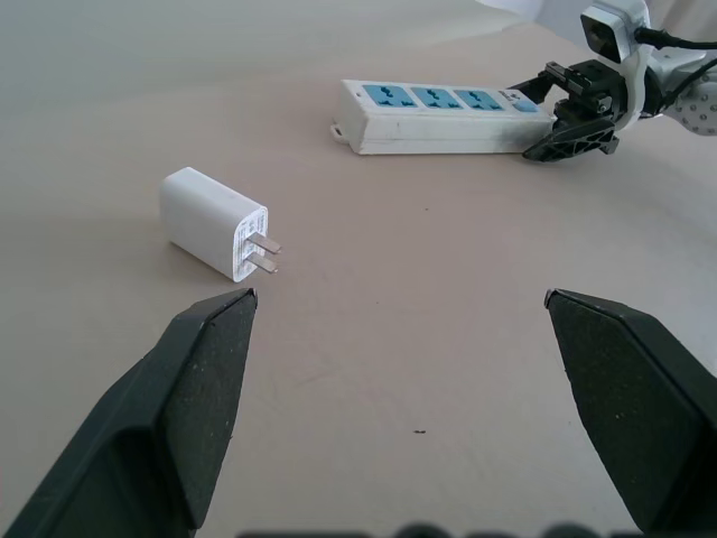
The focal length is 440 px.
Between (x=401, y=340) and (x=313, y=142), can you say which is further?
(x=313, y=142)

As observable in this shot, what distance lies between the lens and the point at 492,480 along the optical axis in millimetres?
181

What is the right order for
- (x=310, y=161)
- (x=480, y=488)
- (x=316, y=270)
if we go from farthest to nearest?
1. (x=310, y=161)
2. (x=316, y=270)
3. (x=480, y=488)

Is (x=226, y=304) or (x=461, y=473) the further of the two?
(x=461, y=473)

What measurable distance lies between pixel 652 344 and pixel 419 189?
0.261m

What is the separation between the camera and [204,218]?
0.205 metres

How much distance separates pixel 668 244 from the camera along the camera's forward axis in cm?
34.6

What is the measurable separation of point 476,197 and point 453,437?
19.5 cm

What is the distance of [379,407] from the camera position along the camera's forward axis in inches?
7.64

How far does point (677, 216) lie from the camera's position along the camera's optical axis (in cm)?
38.3

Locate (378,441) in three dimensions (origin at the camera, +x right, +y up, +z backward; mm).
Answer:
(8, -71, -183)

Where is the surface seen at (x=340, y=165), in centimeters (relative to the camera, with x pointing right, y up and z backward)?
(-1.4, 7.7, -32.3)

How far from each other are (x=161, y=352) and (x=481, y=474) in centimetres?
15.7

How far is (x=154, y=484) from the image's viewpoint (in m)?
0.063

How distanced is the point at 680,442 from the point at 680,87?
401 mm

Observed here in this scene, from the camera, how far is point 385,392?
200mm

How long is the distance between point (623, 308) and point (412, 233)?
0.207 meters

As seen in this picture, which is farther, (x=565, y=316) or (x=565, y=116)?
(x=565, y=116)

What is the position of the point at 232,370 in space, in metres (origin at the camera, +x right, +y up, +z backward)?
(-0.025, -0.020, -0.088)

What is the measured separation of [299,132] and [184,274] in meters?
0.166

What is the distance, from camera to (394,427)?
189 mm

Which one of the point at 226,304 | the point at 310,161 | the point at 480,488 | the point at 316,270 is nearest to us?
the point at 226,304

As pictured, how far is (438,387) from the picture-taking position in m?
0.209
